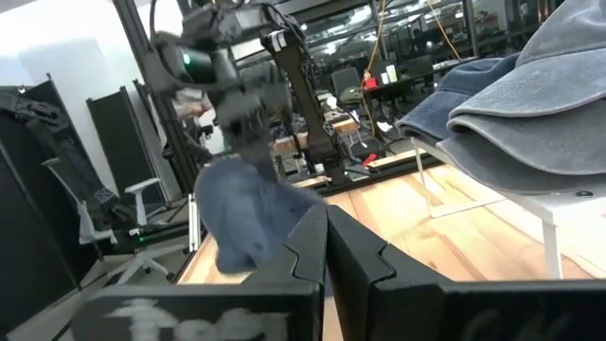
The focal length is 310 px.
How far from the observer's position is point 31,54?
3.251 meters

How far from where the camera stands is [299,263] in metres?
0.065

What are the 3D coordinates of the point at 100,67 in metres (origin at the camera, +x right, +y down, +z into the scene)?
(-2.282, -1.169, 3.454)

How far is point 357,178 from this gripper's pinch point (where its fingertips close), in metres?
0.713

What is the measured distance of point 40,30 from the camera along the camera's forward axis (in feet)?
10.683

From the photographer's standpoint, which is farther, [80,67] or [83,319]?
[80,67]

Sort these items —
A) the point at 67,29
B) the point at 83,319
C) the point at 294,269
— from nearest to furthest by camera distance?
the point at 83,319 → the point at 294,269 → the point at 67,29

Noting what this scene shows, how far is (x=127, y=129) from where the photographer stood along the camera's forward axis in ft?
11.218

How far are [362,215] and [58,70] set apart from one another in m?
4.060

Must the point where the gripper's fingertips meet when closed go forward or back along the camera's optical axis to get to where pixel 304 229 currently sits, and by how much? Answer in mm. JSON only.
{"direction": "back", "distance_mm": 25}

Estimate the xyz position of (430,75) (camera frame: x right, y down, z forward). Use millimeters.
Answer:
(1769, -1320, 4231)

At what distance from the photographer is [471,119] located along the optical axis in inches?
9.95

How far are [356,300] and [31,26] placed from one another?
14.919 ft

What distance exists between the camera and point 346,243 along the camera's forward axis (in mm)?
79

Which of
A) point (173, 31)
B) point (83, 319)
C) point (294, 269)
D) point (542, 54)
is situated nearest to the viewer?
point (83, 319)

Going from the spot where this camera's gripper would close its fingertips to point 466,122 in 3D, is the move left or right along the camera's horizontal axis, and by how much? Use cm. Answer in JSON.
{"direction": "right", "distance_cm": 12.7}

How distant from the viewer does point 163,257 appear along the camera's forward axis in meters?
2.777

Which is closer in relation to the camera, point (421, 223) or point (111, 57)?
point (421, 223)

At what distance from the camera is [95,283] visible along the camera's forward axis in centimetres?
268.4

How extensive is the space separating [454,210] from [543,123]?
377 mm

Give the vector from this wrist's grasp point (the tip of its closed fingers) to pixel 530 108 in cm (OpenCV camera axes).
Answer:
(15.2, -6.3, 10.7)

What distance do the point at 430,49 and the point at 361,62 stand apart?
944mm

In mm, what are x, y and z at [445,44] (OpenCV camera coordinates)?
(1937, -1703, 4134)

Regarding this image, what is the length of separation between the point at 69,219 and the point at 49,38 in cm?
201.1

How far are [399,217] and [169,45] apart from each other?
0.477m

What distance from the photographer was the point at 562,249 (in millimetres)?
388
